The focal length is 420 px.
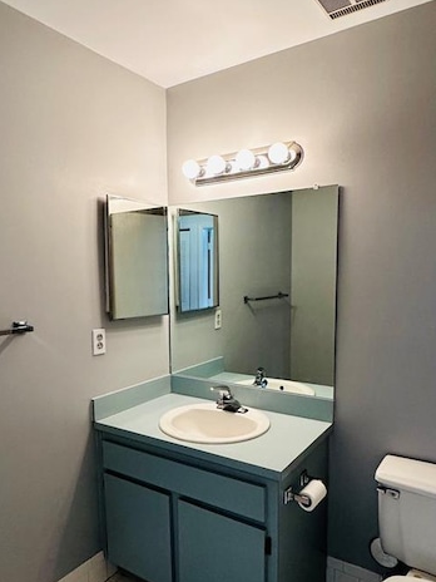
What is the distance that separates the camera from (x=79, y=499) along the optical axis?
1779 mm

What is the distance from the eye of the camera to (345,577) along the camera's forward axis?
1832 millimetres

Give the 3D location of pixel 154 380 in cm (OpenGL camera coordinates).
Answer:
(-34, -48, -216)

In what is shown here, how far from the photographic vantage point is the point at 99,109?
1.88m

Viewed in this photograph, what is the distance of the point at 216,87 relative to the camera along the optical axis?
6.88 feet

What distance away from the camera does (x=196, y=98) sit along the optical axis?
216cm

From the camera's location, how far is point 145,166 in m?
2.13

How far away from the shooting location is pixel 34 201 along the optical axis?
5.28ft

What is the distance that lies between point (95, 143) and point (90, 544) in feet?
5.92

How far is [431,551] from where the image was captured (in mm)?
1472

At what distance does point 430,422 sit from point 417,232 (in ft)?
2.38

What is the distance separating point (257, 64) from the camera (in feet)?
6.49

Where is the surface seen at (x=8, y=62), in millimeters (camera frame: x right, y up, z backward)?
(-753, 803, -1527)

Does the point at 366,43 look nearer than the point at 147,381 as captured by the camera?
Yes

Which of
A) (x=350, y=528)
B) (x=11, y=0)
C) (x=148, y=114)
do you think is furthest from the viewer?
(x=148, y=114)

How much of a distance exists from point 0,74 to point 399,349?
5.87 feet

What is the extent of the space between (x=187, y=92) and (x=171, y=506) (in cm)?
194

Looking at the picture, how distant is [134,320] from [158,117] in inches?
41.1

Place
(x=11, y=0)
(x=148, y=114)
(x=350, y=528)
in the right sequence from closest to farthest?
1. (x=11, y=0)
2. (x=350, y=528)
3. (x=148, y=114)

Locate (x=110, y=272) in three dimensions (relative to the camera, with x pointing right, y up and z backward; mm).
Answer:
(-494, 72, -1906)

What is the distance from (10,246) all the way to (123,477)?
3.50 ft

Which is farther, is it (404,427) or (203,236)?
(203,236)
